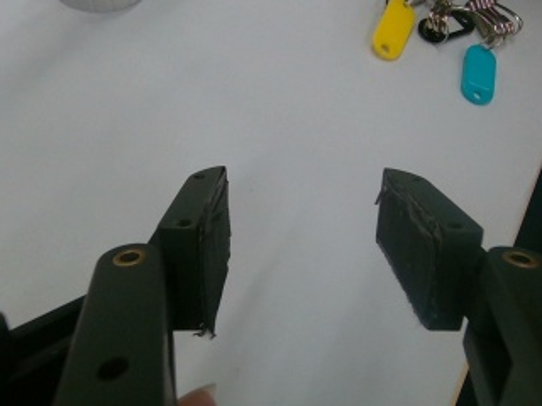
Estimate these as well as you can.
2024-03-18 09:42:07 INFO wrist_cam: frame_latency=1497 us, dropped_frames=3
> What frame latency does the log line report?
The log line reports a frame latency of 1497 us.
> What's the camera depth reading for the spot at [168, 225]? Reply in plain English.
That's 80mm.
> Given the spot at [215, 339] and the spot at [527, 192], return the one closer to the camera. Reply in plain English.
The spot at [215, 339].
> Find the distance between the yellow tag @ [392, 27] and the camera. Reply in plain English.
Its depth is about 233mm.
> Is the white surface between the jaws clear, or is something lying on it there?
The surface between the jaws is clear.
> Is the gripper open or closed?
The gripper is open.
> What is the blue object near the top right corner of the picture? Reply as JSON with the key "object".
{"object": "key tag"}
